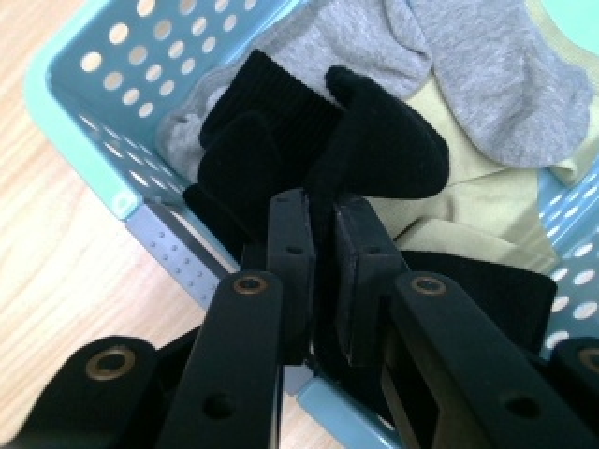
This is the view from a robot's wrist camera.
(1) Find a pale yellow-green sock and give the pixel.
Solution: <470, 204>
